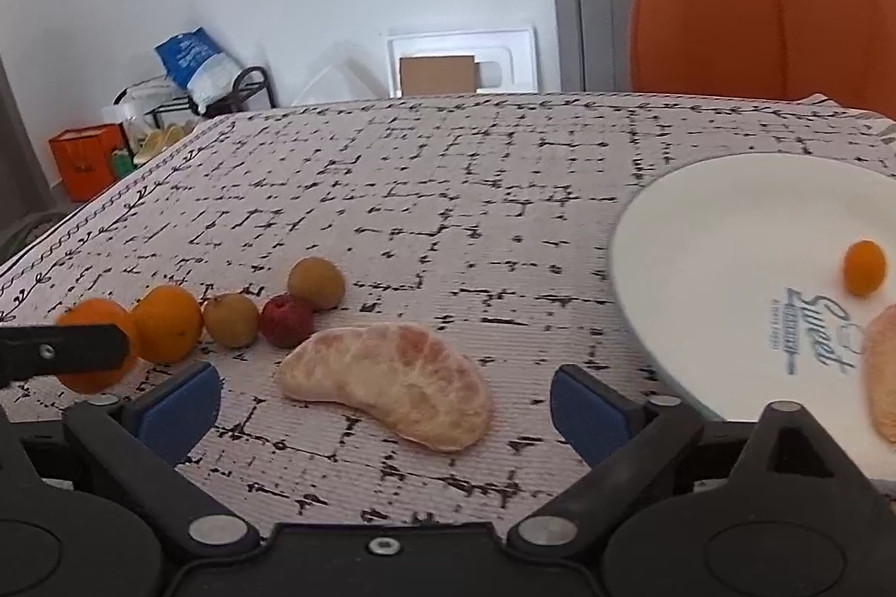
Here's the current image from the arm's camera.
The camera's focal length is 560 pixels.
The actual distance between the yellow-brown fruit at pixel x=316, y=278 and the white plate at pixel x=721, y=244 is close to 195mm.
Of the pair the peeled segment at pixel x=399, y=374 and the yellow-brown fruit at pixel x=316, y=278, the one farther out is the yellow-brown fruit.
The physical width of the peeled segment at pixel x=399, y=374 comes out to 40mm.
From where the picture was taken, the white plate at pixel x=721, y=244 is about 234mm away.
